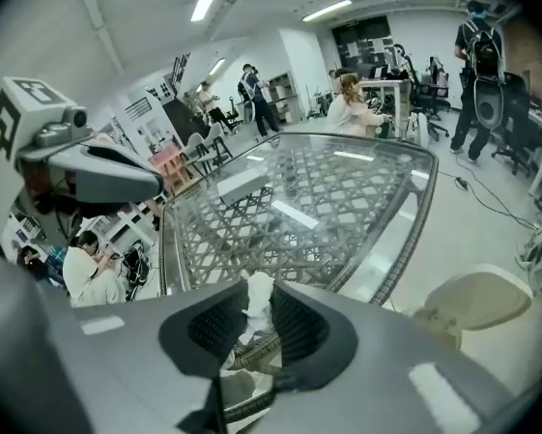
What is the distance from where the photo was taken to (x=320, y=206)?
0.258 meters

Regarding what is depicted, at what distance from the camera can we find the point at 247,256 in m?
0.232

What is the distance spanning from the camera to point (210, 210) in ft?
1.170

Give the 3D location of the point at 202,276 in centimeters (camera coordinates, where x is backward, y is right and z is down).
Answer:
(-22.5, -11.6, 10.4)

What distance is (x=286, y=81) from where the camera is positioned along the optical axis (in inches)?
106.59

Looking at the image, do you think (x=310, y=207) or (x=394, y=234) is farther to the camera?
(x=310, y=207)

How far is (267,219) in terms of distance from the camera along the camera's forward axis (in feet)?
0.906

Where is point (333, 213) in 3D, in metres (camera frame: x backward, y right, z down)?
(-0.237, 0.106, -0.006)

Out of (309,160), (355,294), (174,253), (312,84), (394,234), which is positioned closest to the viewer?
(355,294)

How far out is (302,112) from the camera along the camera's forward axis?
306.4 cm

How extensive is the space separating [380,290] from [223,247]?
0.246 meters

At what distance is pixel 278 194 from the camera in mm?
318

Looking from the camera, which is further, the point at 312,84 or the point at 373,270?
the point at 312,84

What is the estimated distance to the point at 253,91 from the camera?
2430 millimetres

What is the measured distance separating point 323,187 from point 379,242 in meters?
0.157

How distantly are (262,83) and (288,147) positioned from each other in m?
3.131

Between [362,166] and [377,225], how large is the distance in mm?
169

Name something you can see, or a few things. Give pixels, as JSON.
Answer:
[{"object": "crumpled white scrap", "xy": [258, 292]}]
